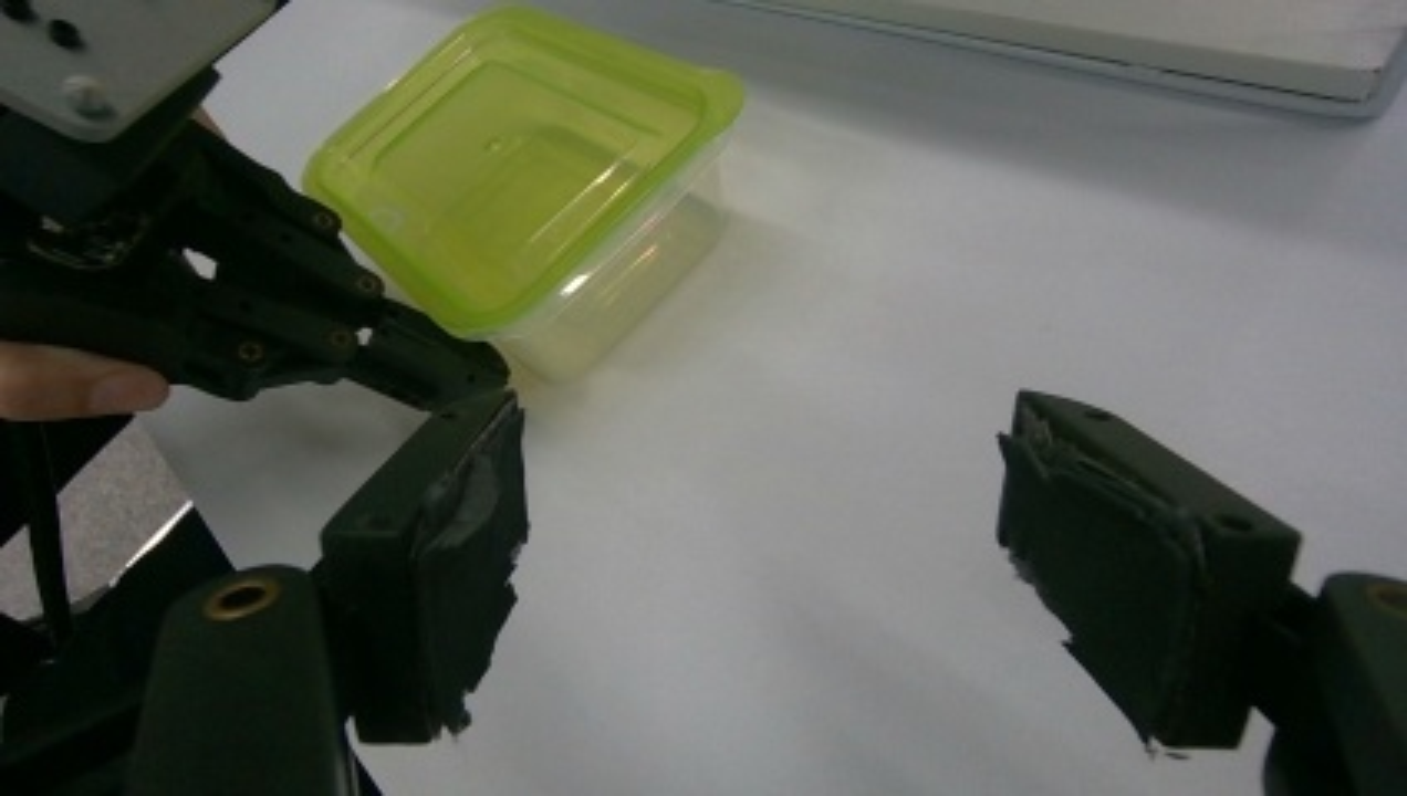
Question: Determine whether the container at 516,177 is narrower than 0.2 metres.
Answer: Yes

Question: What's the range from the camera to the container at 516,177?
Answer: Estimated at 0.231 metres.

